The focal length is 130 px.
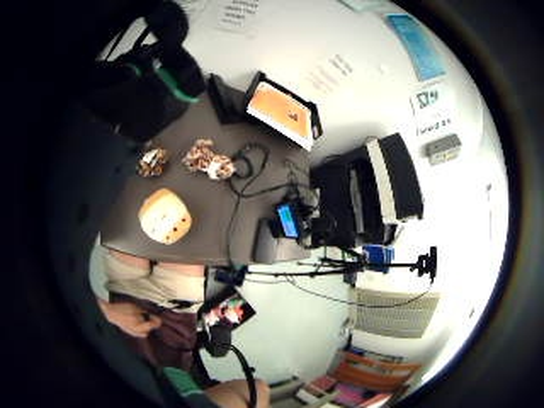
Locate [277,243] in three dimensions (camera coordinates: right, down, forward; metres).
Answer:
(0.006, 0.169, 0.441)

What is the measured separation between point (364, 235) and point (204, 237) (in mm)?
822

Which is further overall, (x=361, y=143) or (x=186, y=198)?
(x=361, y=143)

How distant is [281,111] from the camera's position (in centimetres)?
45.1

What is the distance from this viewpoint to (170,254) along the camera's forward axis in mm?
253

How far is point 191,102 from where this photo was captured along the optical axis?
1.153 feet

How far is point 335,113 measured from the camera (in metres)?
0.592

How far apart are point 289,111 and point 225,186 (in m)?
0.409

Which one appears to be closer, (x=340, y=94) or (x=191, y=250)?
(x=191, y=250)

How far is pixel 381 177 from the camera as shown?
1.893ft

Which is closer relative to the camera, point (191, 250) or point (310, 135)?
point (191, 250)

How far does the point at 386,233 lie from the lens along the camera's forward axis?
609 mm

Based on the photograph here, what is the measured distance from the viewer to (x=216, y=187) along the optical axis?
365 mm

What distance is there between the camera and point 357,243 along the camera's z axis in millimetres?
672

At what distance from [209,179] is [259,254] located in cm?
27.8

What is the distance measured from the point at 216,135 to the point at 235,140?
69 millimetres

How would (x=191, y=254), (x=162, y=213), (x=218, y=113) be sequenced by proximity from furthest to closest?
(x=218, y=113), (x=191, y=254), (x=162, y=213)

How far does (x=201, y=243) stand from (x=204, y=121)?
0.405 metres

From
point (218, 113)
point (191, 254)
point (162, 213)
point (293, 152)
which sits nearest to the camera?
point (162, 213)

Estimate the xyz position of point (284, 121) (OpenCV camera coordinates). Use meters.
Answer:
(0.033, -0.287, 0.447)

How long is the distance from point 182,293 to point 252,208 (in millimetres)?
407

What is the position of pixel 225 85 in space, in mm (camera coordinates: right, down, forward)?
(-226, -494, 429)

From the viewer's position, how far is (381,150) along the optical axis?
0.590 meters
